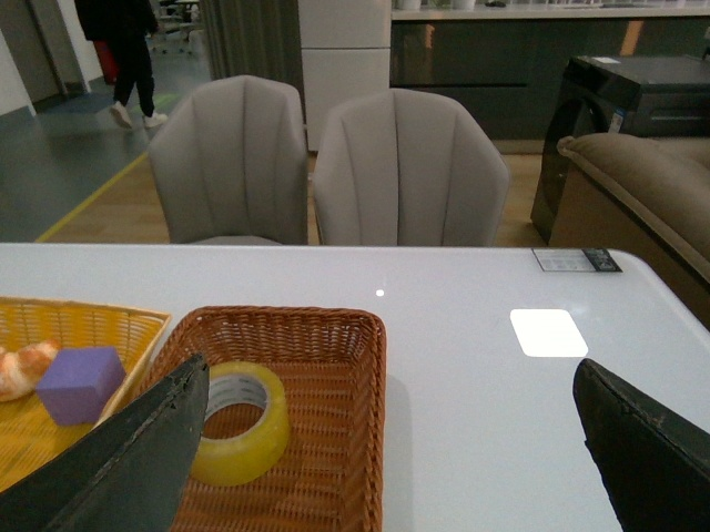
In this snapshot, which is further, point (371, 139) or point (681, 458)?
point (371, 139)

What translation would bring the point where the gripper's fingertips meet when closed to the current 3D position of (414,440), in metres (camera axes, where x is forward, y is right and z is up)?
(0.367, 0.055, -0.157)

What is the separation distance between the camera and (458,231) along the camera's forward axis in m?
1.108

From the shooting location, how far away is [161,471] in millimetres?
80

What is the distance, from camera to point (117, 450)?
6.9 cm

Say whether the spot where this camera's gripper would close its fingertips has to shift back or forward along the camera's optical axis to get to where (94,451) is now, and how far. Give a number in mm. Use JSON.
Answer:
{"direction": "back", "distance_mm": 32}

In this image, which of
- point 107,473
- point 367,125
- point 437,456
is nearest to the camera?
point 107,473

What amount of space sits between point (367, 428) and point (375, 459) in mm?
40

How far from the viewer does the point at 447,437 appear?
47.2 centimetres

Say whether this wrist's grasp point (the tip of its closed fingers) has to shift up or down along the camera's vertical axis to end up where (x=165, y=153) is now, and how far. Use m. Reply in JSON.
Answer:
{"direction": "up", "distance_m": 0.345}

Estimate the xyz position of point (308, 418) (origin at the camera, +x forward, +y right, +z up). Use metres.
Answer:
(0.477, -0.050, -0.159)

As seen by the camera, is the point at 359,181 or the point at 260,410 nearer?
the point at 260,410

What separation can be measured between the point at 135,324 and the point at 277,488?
288 mm

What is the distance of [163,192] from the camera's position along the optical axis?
1.251 metres

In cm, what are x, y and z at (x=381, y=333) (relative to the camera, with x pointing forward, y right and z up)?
(49.8, 2.9, -6.9)

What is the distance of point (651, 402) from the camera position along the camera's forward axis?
0.082 m

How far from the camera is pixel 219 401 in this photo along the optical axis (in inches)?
18.97

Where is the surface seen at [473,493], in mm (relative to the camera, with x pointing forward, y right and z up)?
(423, 114, -215)

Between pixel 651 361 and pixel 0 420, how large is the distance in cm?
79.7

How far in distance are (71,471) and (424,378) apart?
0.502 metres

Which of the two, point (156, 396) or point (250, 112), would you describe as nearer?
point (156, 396)

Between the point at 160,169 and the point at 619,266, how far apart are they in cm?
113.2

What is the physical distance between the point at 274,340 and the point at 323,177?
52.5cm

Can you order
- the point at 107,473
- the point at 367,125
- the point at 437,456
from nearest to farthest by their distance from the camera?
the point at 107,473 → the point at 437,456 → the point at 367,125

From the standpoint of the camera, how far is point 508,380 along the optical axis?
547 millimetres

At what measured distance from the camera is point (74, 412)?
1.534 ft

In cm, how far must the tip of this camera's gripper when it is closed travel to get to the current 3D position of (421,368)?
47.1
